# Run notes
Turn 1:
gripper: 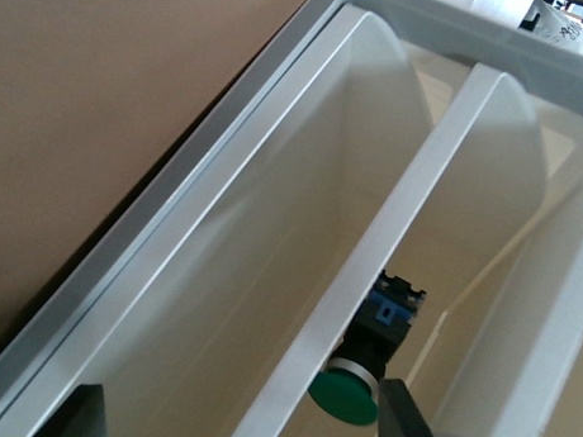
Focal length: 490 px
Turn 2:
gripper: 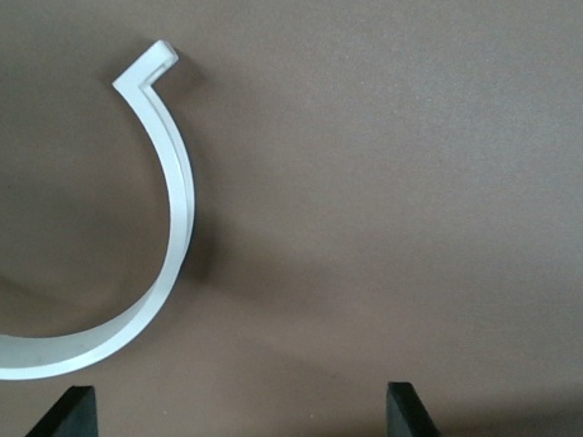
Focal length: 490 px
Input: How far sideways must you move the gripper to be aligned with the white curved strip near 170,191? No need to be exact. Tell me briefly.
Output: About 33mm left.
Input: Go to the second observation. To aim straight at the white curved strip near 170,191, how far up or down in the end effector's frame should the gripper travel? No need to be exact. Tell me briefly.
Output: A correction of 66mm up.
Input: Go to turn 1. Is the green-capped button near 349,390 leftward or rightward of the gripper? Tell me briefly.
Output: Going by the photo, right.
